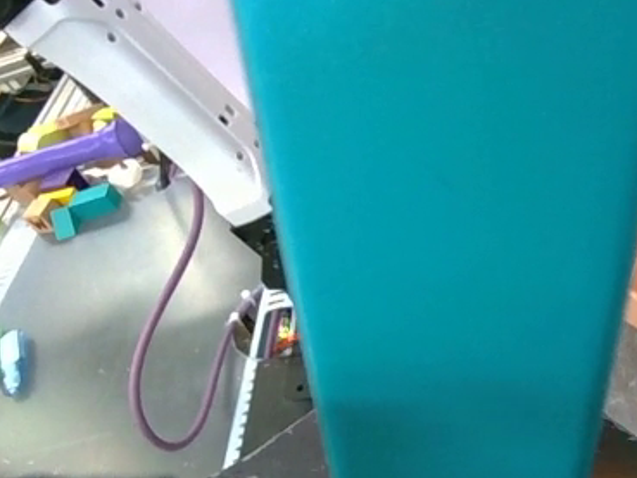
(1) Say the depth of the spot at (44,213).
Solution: 961 millimetres
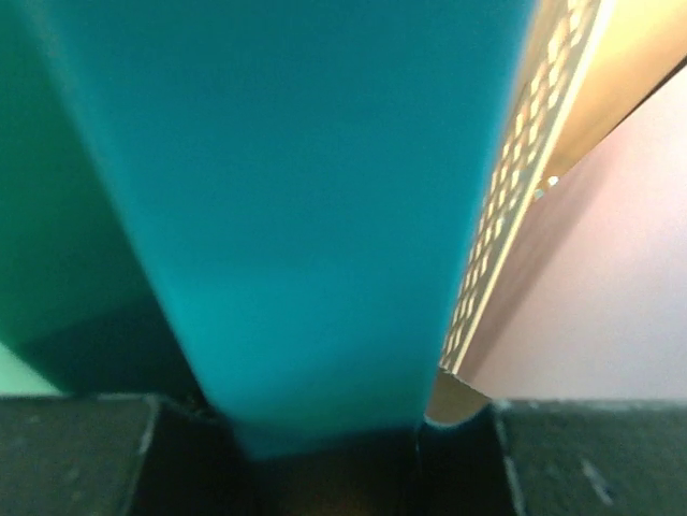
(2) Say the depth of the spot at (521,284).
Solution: 252 millimetres
